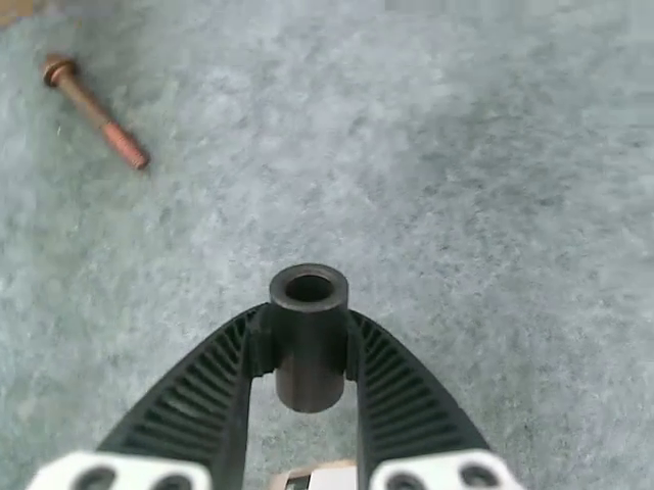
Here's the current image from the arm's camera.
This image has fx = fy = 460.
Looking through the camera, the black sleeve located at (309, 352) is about 4.6 inches away.
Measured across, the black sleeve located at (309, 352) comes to 1.0 inches.
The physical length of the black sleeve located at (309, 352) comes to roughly 1.6 inches.
